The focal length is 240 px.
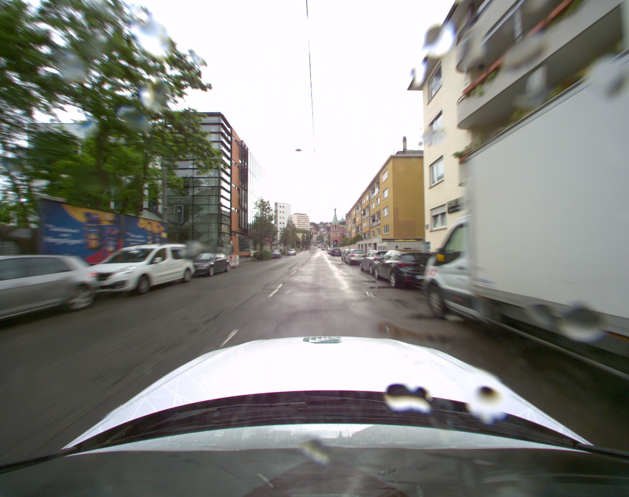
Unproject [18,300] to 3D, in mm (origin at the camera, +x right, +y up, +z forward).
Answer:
(-5993, -1052, 4691)

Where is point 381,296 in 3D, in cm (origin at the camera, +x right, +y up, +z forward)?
(194, -151, 731)

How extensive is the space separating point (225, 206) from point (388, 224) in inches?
930

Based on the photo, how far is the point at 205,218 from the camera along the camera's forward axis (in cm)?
3018

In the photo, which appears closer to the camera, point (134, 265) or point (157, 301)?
point (157, 301)

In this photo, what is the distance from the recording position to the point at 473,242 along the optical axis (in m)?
3.82

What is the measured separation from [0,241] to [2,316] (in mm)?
5847

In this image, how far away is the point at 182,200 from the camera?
96.1ft

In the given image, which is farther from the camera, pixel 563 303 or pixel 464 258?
pixel 464 258

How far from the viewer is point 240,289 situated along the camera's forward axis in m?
8.59

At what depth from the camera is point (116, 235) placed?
40.2 feet

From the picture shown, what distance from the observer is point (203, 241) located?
27.6 metres

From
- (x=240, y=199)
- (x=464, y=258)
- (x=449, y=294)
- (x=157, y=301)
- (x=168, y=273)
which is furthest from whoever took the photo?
(x=240, y=199)

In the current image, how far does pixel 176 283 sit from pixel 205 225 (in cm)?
2077

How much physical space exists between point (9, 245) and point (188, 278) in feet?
18.3

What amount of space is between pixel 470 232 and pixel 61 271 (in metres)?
8.77

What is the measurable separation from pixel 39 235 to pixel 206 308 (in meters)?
8.63

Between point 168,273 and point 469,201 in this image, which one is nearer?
point 469,201

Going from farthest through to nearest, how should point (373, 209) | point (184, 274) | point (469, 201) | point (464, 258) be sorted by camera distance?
point (373, 209) → point (184, 274) → point (464, 258) → point (469, 201)

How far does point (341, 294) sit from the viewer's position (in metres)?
7.76

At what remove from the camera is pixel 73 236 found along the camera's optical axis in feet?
33.3

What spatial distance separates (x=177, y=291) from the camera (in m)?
8.37

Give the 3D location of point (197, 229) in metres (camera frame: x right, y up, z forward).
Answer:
(-14.80, 2.14, 28.74)
